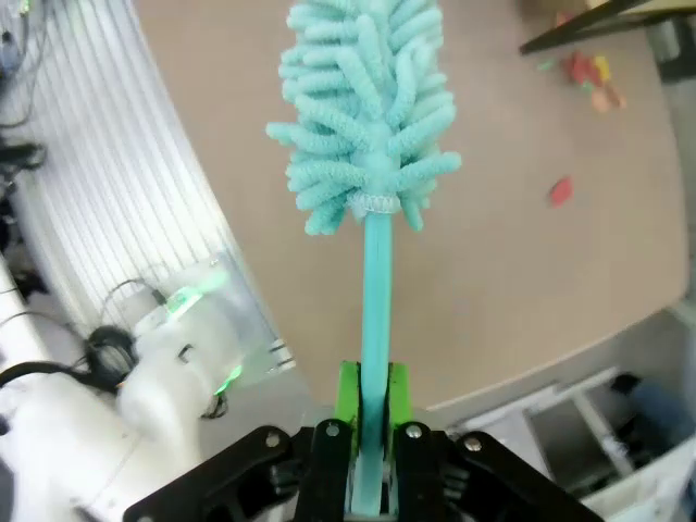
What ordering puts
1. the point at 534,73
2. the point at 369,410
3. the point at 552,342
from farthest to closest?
the point at 552,342 > the point at 534,73 > the point at 369,410

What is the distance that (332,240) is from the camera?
0.45m

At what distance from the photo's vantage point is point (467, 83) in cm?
36.6

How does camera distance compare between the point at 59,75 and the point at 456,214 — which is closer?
the point at 456,214

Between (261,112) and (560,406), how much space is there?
1.52 meters

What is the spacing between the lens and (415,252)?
1.440 feet

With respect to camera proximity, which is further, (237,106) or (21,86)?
(21,86)

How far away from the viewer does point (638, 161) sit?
356 mm

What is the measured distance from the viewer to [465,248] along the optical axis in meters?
0.43

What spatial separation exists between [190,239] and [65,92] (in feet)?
1.25

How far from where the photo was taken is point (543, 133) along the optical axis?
370 mm

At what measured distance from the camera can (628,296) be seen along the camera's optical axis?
0.41 m

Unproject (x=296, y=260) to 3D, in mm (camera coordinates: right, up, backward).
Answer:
(-50, 12, -463)

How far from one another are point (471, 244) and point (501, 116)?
14.4cm

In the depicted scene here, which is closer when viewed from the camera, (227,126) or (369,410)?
(369,410)

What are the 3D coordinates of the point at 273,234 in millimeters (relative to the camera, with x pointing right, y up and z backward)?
(-76, 42, -456)

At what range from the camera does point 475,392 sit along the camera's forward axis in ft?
1.60

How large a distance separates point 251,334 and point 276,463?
0.52 m

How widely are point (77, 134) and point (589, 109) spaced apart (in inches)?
30.91

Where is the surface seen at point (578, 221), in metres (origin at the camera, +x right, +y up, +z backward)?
(0.272, 0.056, -0.395)

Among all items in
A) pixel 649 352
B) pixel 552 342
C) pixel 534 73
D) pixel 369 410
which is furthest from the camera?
pixel 649 352

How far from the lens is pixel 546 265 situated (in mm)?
419

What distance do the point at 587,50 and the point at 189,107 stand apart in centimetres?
45.8
